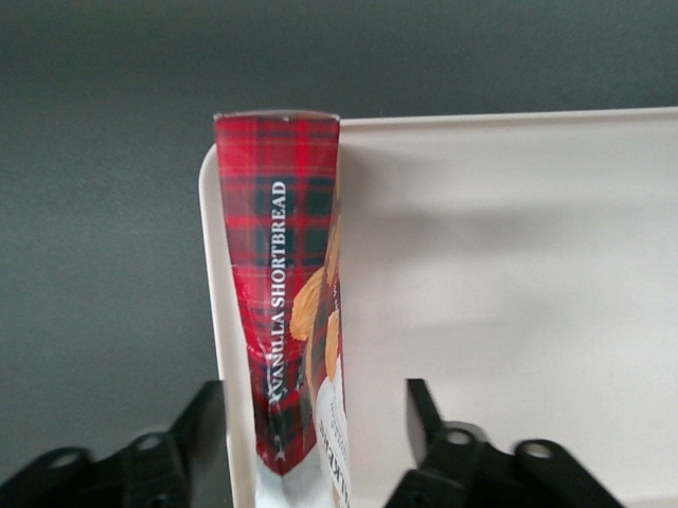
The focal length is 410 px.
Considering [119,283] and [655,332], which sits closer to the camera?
[119,283]

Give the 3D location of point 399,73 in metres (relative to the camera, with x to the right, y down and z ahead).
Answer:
(0.032, -0.104, 0.228)

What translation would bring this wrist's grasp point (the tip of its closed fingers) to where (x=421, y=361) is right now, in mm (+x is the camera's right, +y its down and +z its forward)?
(61, 10, 88)

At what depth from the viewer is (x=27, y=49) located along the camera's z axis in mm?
214

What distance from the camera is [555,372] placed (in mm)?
259

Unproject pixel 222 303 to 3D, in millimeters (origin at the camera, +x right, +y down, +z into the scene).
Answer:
(-69, 25, 237)

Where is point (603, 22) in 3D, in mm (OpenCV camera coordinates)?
(148, -134, 232)

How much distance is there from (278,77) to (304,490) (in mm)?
199

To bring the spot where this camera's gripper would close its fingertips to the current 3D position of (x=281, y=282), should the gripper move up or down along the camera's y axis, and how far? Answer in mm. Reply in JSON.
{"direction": "up", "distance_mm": 45}

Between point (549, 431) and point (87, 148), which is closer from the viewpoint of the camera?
point (87, 148)

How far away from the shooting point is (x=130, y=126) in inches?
8.79

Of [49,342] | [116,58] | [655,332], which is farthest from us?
[655,332]

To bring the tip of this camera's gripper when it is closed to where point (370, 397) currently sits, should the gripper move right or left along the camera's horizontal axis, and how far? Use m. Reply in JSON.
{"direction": "right", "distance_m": 0.030}

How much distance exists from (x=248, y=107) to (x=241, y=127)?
0.11 m

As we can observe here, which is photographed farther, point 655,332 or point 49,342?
point 655,332

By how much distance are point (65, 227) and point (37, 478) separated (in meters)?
0.17

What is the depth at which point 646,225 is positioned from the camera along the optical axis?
0.817 ft

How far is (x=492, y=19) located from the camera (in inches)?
8.95

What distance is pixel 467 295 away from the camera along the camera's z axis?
0.25 metres

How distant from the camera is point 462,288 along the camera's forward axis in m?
0.25

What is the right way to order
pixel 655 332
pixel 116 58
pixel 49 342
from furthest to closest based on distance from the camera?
pixel 655 332
pixel 49 342
pixel 116 58

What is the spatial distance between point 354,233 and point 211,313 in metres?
0.10

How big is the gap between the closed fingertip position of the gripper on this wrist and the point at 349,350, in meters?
0.09

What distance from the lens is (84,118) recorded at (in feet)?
0.72

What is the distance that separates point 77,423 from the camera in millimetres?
248

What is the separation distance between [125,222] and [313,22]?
0.15 meters

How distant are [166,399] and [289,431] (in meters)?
0.14
